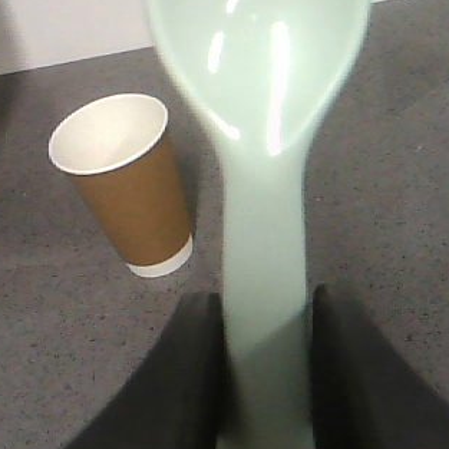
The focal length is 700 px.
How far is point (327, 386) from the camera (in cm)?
8.6
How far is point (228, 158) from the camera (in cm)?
12.2
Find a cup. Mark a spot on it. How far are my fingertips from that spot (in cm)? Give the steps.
Where the fingertips would meet: pixel (266, 336), depth ~ 12.0 cm
Cup: pixel (114, 149), depth ~ 56.5 cm
Ahead = object depth - fingertip depth = 56.5 - 12.0 = 44.5 cm
Right of the fingertips ~ -12.1 cm
Down from the fingertips ~ -3.8 cm
Distance = sqrt(ahead**2 + right**2 + down**2) = sqrt(44.5**2 + (-12.1)**2 + (-3.8)**2) = 46.3 cm
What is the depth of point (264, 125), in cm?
12.3
